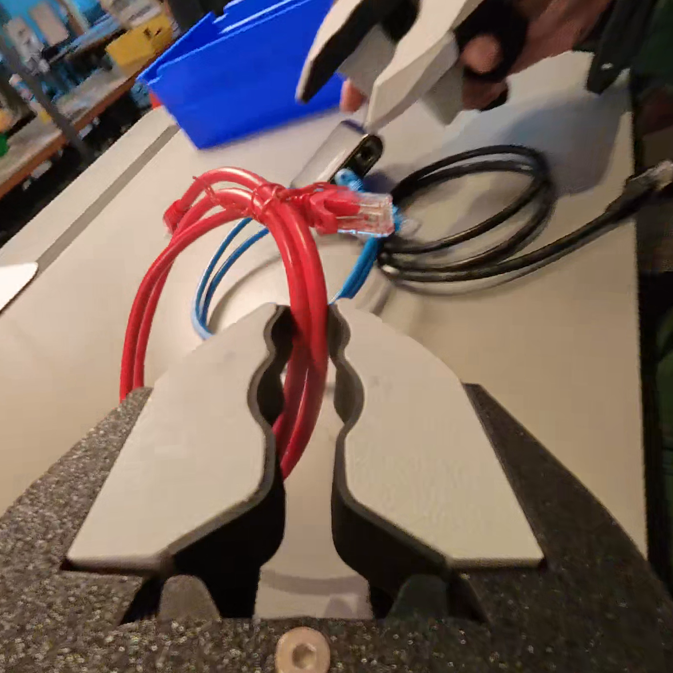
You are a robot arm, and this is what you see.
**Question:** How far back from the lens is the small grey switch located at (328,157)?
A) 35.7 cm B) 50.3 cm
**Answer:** A

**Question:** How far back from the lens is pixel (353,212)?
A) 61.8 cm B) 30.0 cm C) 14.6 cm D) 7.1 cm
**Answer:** C

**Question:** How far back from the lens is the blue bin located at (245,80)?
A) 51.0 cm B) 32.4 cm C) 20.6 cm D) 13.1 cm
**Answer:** A

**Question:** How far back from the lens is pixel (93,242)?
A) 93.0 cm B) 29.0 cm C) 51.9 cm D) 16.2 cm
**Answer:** C

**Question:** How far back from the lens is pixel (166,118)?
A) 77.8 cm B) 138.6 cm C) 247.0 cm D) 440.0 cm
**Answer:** A

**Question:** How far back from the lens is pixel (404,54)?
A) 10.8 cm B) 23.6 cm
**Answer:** B

